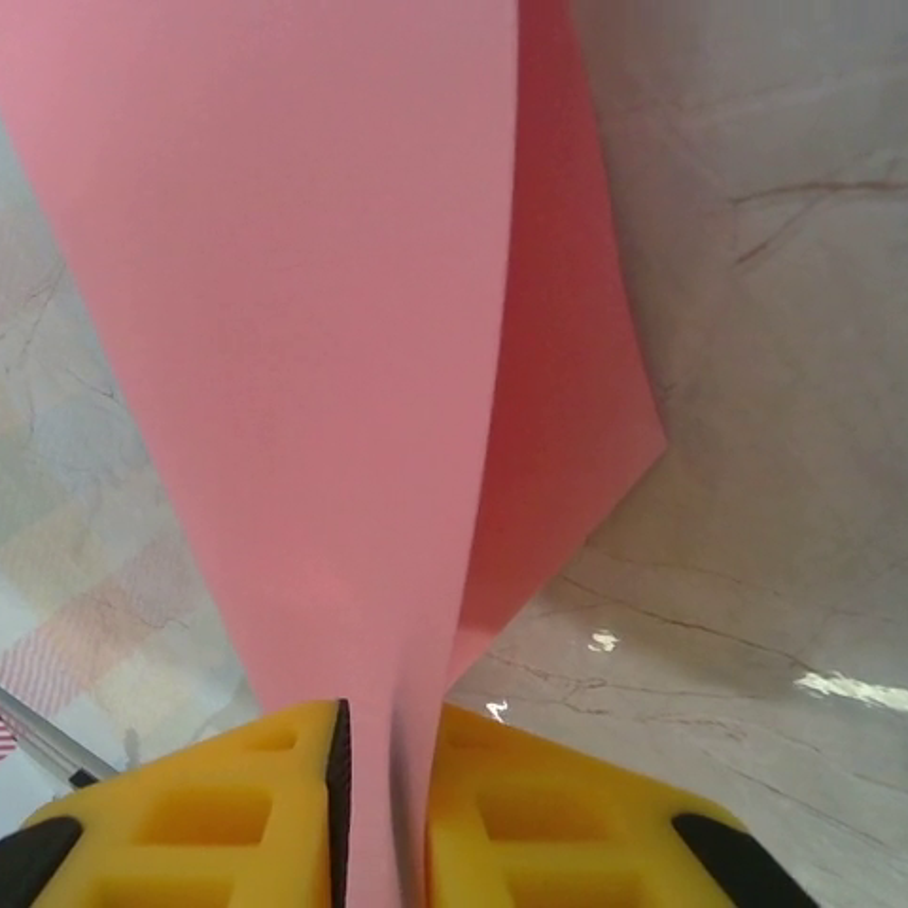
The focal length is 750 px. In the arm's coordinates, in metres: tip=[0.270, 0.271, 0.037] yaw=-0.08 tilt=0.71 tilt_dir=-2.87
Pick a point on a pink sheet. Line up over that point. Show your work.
Pink sheet: at (269, 178)
Spot straight below the gripper: (456, 638)
Error right in the image ≈ -0.033 m
Error up in the image ≈ 0.057 m
Image right, in the arm's axes = (cos(yaw), sin(yaw)) = (cos(-0.08), sin(-0.08)) = (0.997, -0.080)
Image up, in the arm's axes = (-sin(yaw), cos(yaw)) = (0.080, 0.997)
Move = error right * image right + error up * image up = -0.033 * (0.997, -0.080) + 0.057 * (0.080, 0.997) = (-0.028, 0.059) m
New position = tip + move = (0.270, 0.271) + (-0.028, 0.059) = (0.242, 0.330) m
Length of the move = sqrt((-0.028)^2 + 0.059^2) = 0.065 m
Already lined up (within 0.02 m)? 0.065 >= 0.02, so no
